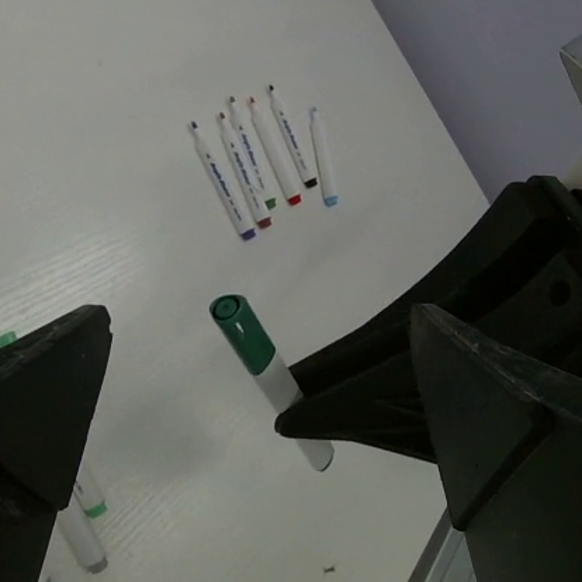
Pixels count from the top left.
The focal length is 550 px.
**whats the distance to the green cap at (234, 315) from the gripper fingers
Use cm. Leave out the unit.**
2.1

